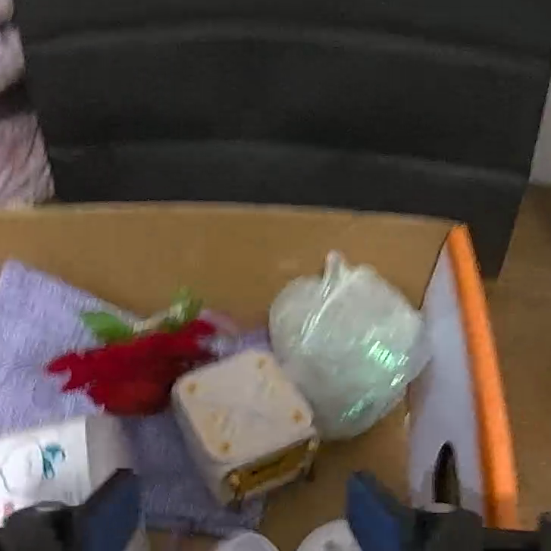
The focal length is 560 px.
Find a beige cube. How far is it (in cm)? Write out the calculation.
Position in the image: (244, 421)
Opposite edges: (223, 360), (272, 489)
Apparent size = sqrt((272 - 223)^2 + (489 - 360)^2) = 138 px
Actual size: about 5.0 cm
Distance = focal length * actual size / apparent size = 560 * 5.0 / 138 = 20.3 cm
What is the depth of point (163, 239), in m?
0.23
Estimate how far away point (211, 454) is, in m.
0.19
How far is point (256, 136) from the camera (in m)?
0.27
